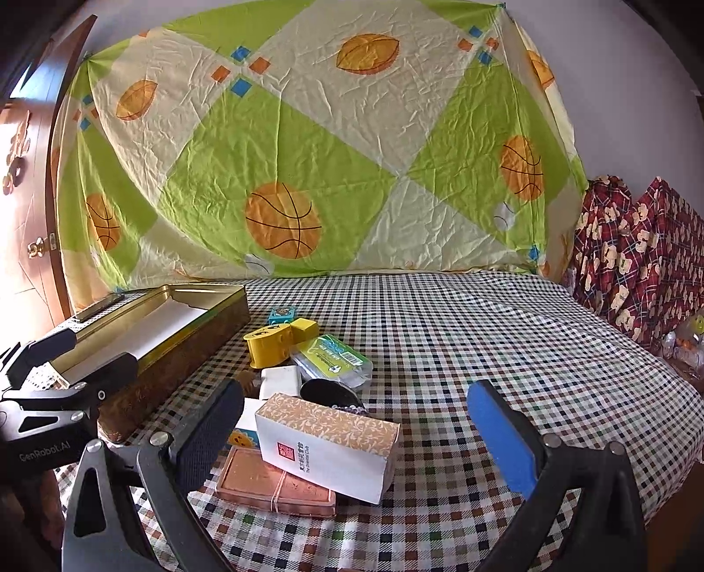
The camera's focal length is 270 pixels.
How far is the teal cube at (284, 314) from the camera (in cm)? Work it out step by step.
Physical size: about 3.5 cm
Endpoints: (268, 316), (296, 313)
Size in the image = sqrt((296 - 268)^2 + (316 - 313)^2) = 28 px
Depth = focal length * physical size / size in the image = 270 * 3.5 / 28 = 33.8 cm
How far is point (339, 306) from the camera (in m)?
0.43
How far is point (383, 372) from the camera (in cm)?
26.8
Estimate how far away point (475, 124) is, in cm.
45.5
